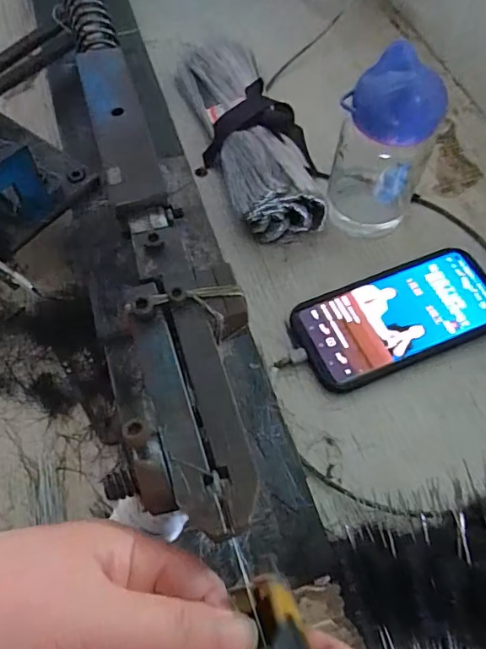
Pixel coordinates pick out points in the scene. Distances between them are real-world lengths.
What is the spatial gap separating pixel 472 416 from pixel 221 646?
26.4cm

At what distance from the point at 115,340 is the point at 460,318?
0.263 m

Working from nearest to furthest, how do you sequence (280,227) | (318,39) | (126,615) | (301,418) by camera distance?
(126,615), (301,418), (280,227), (318,39)

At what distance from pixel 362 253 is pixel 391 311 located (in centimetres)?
6.4

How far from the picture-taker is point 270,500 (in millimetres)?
289

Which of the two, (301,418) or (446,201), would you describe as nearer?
(301,418)

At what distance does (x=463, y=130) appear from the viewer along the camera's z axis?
489mm

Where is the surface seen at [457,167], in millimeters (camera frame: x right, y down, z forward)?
(206, -150, 467)

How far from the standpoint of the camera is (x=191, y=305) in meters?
0.222

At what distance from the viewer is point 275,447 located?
11.97 inches

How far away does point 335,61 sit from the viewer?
54.3 cm

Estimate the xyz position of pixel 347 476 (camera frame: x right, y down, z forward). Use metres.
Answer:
(0.072, 0.105, 0.338)

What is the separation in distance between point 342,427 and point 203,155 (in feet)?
0.967

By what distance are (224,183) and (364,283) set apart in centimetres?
15.7

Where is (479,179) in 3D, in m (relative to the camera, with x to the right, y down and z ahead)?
(0.224, -0.137, 0.462)

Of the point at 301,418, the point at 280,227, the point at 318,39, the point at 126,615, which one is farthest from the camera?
the point at 318,39

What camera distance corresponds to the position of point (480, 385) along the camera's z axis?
36.3 centimetres

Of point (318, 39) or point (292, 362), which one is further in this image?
point (318, 39)

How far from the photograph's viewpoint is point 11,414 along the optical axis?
1.179 ft

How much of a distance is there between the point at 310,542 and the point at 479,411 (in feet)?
0.544

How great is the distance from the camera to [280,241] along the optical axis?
0.427 meters

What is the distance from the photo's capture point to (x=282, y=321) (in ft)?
1.294

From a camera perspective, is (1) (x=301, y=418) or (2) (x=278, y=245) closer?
(1) (x=301, y=418)
